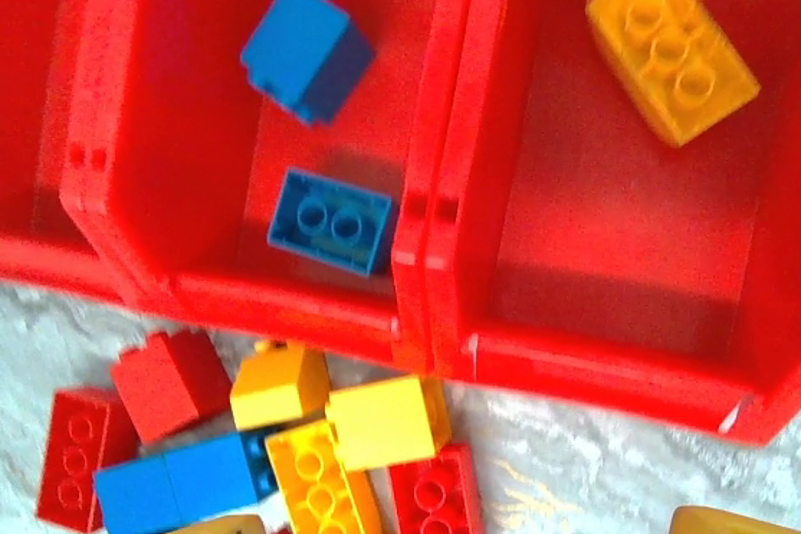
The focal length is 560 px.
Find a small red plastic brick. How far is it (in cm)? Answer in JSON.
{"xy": [91, 432], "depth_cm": 25.9}
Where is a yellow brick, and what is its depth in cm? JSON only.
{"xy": [331, 501], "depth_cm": 24.5}
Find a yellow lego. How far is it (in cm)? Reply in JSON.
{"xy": [676, 62], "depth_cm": 20.0}
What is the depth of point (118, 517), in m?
0.246
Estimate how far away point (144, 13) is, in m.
0.187
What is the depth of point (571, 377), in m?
0.196
